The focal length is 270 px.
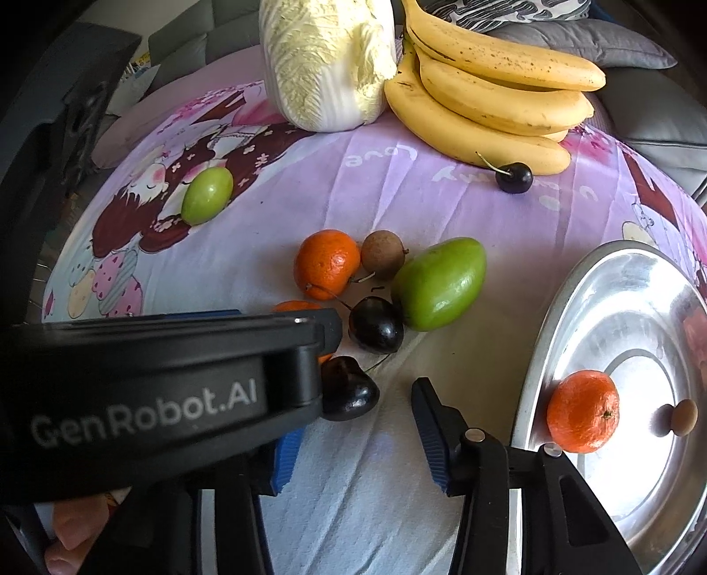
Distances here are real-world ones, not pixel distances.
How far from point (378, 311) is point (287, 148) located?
189 mm

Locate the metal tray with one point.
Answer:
(574, 319)

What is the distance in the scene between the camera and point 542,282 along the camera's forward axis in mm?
128

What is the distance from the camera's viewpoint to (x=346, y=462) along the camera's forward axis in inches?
4.39

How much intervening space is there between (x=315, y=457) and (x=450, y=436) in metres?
0.069

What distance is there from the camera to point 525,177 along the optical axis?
14.0cm

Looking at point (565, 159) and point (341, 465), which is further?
point (565, 159)

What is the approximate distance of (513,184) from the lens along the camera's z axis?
147mm

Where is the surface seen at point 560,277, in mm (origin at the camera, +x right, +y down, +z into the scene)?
(119, -20, 126)

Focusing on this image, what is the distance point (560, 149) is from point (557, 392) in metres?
0.195

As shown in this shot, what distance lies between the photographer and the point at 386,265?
5.30 inches

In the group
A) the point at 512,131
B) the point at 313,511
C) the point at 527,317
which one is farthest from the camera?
the point at 512,131

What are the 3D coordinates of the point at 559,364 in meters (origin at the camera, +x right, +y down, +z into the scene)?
(0.102, 0.027, 0.108)

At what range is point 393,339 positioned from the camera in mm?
119

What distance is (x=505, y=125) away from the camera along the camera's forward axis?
14.0 cm

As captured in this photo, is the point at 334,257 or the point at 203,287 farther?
the point at 203,287

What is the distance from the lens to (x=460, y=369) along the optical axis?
0.121 metres

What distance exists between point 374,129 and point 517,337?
19.7cm
